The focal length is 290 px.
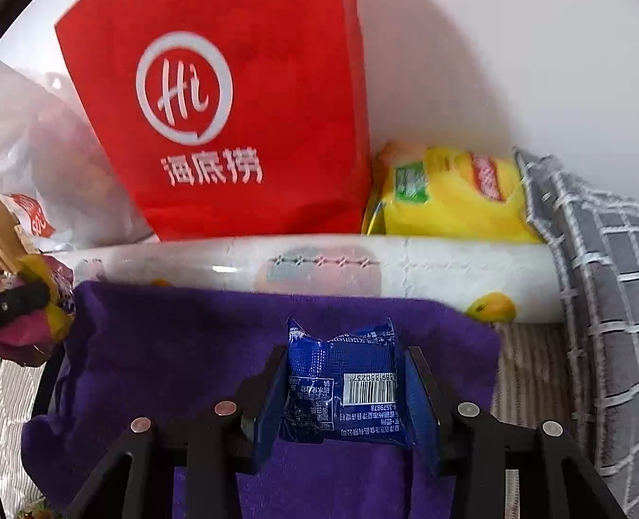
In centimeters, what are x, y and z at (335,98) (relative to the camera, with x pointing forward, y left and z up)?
(14.4, -0.7, 8.9)

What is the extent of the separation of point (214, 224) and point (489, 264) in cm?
22.0

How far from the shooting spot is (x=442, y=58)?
8.19 inches

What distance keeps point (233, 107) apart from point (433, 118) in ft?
0.655

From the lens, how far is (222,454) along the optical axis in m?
0.055

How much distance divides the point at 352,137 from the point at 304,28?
72 mm

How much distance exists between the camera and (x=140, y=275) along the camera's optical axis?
0.701 feet

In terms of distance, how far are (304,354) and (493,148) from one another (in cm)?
29.1

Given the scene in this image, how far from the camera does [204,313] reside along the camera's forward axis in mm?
198

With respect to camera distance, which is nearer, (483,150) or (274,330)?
(274,330)

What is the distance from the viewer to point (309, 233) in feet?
0.746

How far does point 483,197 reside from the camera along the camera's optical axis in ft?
0.690

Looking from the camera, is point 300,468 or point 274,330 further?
point 274,330

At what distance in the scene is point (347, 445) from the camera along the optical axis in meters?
0.142

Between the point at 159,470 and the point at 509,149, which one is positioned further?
the point at 509,149

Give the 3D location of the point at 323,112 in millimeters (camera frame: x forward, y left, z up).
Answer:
(153, -1, 84)

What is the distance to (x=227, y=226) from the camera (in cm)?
24.3

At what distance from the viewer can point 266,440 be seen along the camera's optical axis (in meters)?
0.070

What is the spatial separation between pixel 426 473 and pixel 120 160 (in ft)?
1.060

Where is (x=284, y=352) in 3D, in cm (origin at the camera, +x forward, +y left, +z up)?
(10.5, 1.3, -3.5)

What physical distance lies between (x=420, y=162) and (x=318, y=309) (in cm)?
15.4

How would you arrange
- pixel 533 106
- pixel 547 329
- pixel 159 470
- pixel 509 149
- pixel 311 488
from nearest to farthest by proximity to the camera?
1. pixel 159 470
2. pixel 311 488
3. pixel 547 329
4. pixel 533 106
5. pixel 509 149

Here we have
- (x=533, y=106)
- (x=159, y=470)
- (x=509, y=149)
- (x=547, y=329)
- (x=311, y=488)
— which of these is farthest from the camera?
(x=509, y=149)
